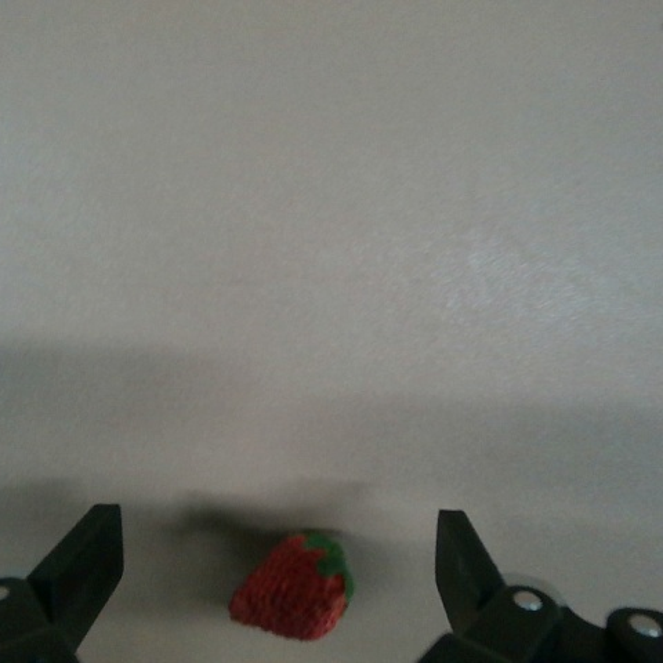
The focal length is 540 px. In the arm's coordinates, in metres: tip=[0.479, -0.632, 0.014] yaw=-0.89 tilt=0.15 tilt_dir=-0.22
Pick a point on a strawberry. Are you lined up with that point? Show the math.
Strawberry: at (296, 594)
Spot straight below the gripper: (276, 517)
Error right in the picture ≈ 0.005 m
Error up in the picture ≈ -0.016 m
Picture right, in the arm's axes = (cos(yaw), sin(yaw)) = (cos(-0.89), sin(-0.89)) = (0.629, -0.777)
Picture up, in the arm's axes = (-sin(yaw), cos(yaw)) = (0.777, 0.629)
Move = error right × picture right + error up × picture up = 0.005 × (0.629, -0.777) + (-0.016) × (0.777, 0.629) = (-0.009, -0.014) m
Target = tip + move = (0.479, -0.632) + (-0.009, -0.014) = (0.470, -0.646) m
Distance to move = √((-0.009)² + (-0.014)²) = 0.017 m
Lined up (within 0.02 m)? 0.017 < 0.02, so yes
